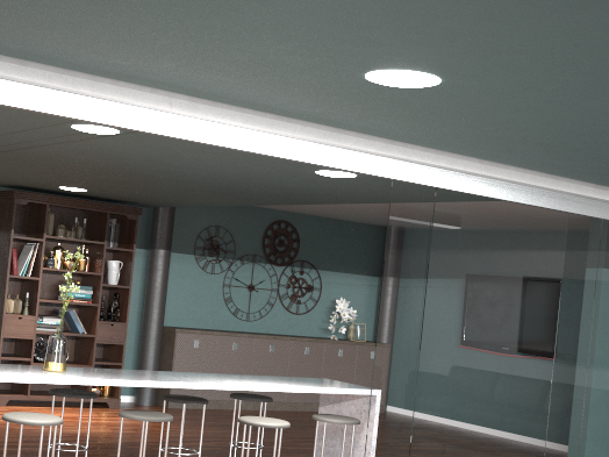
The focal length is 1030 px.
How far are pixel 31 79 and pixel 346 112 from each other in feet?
4.03

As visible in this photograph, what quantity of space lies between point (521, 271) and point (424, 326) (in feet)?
2.36

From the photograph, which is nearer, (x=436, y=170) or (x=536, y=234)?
(x=436, y=170)

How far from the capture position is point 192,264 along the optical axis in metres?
11.0

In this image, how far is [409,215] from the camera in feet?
16.3

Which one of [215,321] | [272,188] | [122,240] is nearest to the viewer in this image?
[272,188]

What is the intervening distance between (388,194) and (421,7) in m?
4.52

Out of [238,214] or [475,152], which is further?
[238,214]

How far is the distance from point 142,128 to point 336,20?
4.82 feet

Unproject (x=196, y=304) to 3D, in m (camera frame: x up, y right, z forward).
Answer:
(-0.82, -1.16, 11.07)

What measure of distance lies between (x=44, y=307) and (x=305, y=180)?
4224 mm

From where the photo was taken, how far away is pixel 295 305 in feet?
39.0

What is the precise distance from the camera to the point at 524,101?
3628mm

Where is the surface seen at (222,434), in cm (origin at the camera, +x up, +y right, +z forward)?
(-181, -72, 899)

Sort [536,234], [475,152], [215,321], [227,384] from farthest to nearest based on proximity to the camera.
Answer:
[215,321] → [227,384] → [536,234] → [475,152]

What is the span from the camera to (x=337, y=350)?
38.5 feet

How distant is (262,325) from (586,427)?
6.16m

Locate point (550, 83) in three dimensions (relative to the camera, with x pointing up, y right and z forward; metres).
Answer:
(0.45, 0.76, 3.31)

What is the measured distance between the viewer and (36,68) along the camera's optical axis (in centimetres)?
371

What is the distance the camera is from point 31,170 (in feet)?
25.4

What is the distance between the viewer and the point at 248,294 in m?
11.5

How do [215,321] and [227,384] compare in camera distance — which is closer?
[227,384]

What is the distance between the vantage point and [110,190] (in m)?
8.87
